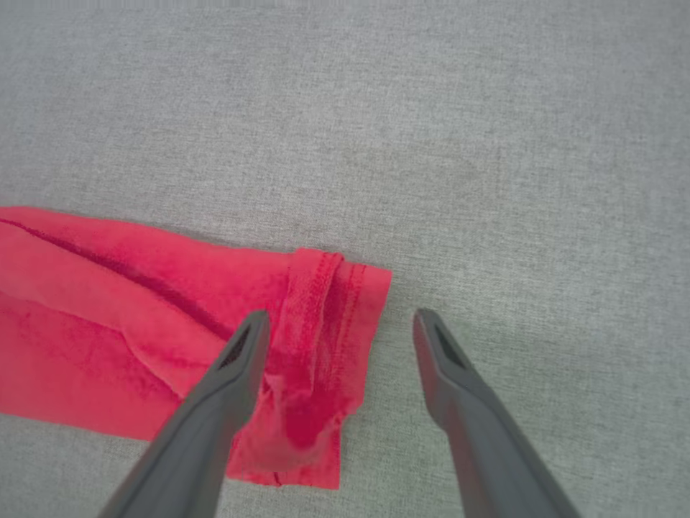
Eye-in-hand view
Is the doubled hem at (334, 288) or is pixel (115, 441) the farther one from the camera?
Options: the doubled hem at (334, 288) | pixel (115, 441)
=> pixel (115, 441)
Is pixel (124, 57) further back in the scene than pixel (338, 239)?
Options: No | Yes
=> Yes
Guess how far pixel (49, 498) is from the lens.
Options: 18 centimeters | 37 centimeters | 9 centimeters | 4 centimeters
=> 18 centimeters
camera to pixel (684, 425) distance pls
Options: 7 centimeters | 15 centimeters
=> 15 centimeters
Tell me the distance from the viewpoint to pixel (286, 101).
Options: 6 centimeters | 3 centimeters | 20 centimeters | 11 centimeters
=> 20 centimeters
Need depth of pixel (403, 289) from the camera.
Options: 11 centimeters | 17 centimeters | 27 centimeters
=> 17 centimeters
